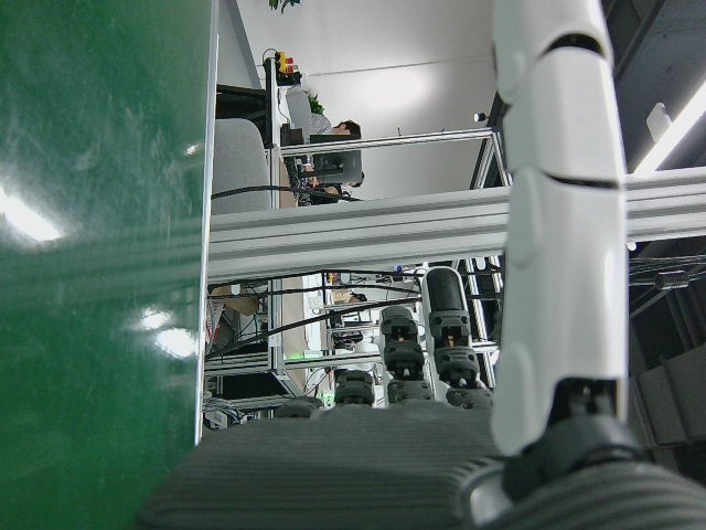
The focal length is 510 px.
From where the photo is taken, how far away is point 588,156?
0.209ft

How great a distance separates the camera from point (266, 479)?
7.6 centimetres

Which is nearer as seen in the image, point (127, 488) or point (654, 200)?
point (127, 488)

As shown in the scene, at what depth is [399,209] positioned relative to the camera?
473mm

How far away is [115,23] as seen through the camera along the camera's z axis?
8.92 inches

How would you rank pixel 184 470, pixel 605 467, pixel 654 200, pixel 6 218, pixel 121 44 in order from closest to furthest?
pixel 605 467, pixel 184 470, pixel 6 218, pixel 121 44, pixel 654 200

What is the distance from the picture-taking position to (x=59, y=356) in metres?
0.160

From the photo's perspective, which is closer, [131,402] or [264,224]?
[131,402]

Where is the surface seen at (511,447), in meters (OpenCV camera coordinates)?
(0.019, 0.022, 0.063)

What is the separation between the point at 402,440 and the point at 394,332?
0.154m

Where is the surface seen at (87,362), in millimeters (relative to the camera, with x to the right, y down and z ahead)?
(-93, 33, 177)

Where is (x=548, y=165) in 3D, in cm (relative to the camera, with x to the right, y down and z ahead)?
(2.5, -1.4, 6.7)

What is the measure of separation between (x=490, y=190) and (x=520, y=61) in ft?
1.439

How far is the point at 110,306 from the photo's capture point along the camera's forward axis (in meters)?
0.199

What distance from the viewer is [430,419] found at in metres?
0.095

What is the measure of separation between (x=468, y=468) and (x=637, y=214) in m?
0.464

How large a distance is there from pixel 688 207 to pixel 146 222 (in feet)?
1.502

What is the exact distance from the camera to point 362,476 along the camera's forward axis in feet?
0.246

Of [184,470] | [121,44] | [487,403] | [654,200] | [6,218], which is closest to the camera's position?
[184,470]

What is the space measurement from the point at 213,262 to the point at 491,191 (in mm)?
265

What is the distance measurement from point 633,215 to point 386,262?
0.228m

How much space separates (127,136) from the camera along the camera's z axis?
0.752 ft

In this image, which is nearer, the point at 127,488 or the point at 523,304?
the point at 523,304
